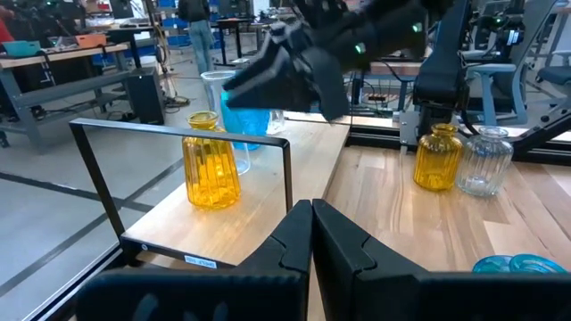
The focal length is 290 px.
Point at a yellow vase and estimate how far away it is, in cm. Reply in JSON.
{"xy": [439, 152], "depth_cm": 43.0}
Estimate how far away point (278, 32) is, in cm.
30.9
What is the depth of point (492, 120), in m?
1.661
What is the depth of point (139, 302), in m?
0.034
